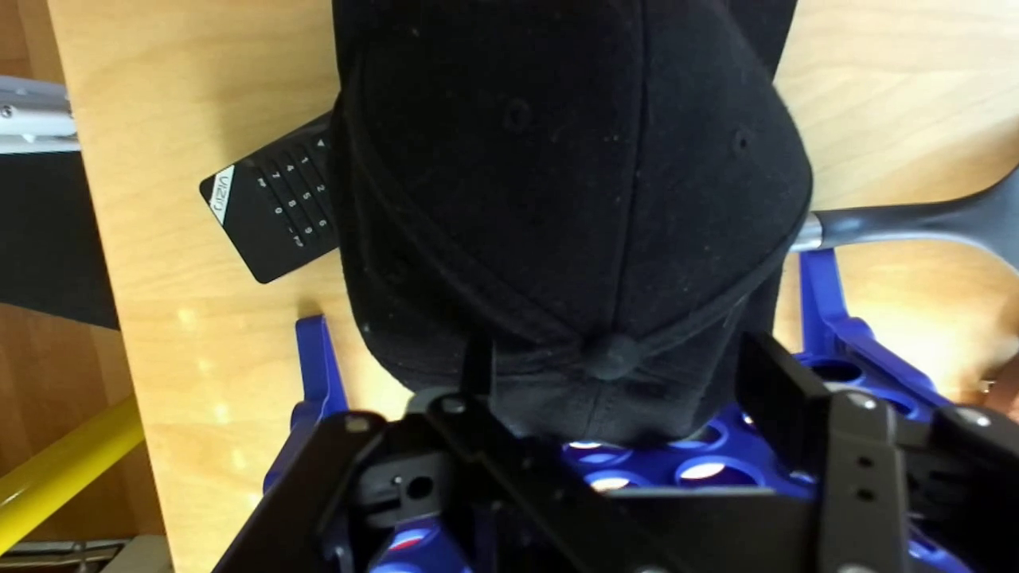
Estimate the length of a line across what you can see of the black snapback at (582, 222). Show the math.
Physical size: about 15.5 cm
Edges: (337, 222), (801, 222)
Size in the image = 801 - 337 = 464 px
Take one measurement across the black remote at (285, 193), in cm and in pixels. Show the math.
Physical size: about 5.4 cm
Edges: (261, 148), (320, 255)
Size in the image = sqrt((320 - 261)^2 + (255 - 148)^2) = 122 px
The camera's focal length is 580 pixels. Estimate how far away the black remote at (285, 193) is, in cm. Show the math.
Distance = focal length * physical size / size in the image = 580 * 5.4 / 122 = 25.7 cm
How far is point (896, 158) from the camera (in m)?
0.29
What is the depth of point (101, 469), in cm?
74.1
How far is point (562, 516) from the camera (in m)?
0.08
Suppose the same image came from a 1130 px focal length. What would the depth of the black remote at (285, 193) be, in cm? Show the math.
Distance = focal length * physical size / size in the image = 1130 * 5.4 / 122 = 50.0 cm
